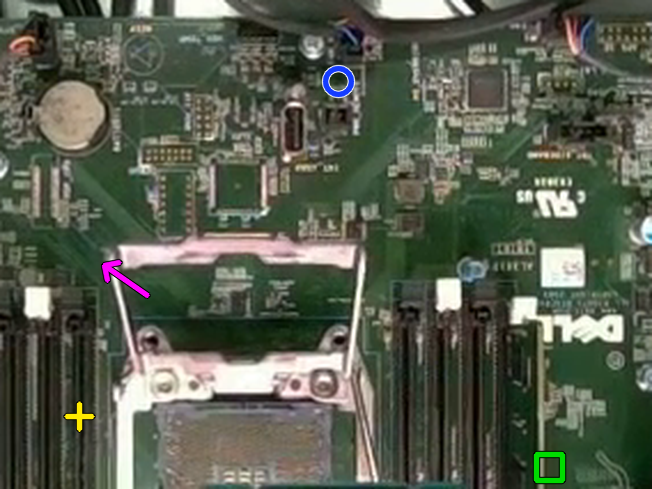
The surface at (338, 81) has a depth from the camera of 27.2 cm.
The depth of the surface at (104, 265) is 26.6 cm.
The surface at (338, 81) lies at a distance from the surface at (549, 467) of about 13.1 cm.
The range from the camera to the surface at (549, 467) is 27.3 cm.
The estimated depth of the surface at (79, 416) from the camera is 26.2 cm.
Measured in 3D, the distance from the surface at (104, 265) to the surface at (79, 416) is 4.5 cm.
